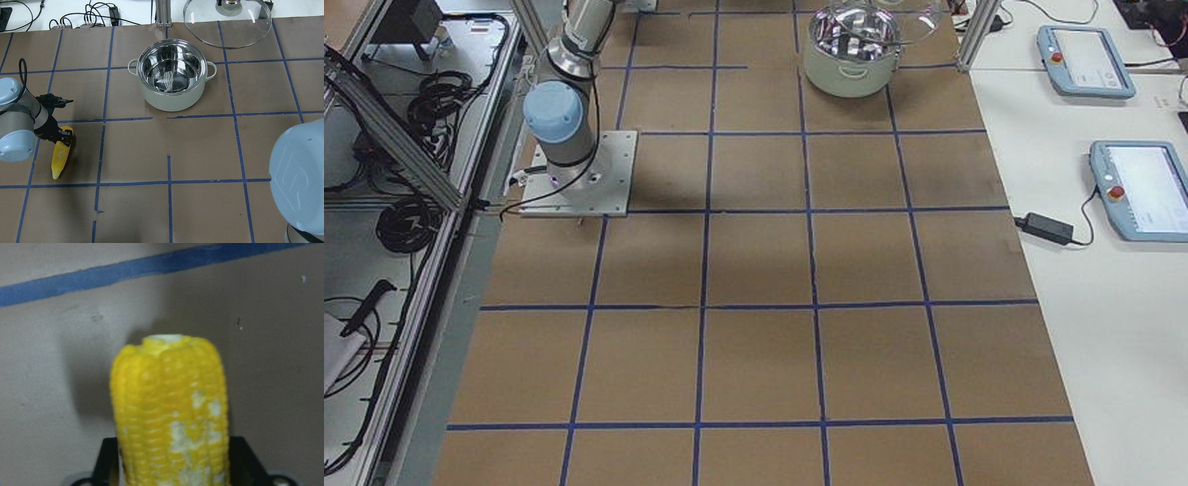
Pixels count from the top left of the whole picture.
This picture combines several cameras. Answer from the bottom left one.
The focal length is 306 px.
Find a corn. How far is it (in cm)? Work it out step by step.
Pixel: (166, 403)
Edges: (114, 420), (227, 416)
Size in pixels = √((227 - 114)² + (420 - 416)²) = 113 px
Actual size ≈ 4.9 cm
Distance = focal length × actual size / size in pixels = 306 × 4.9 / 113 = 13.3 cm
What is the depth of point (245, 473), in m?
0.125
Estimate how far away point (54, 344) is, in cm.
16.2
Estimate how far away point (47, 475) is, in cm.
17.7
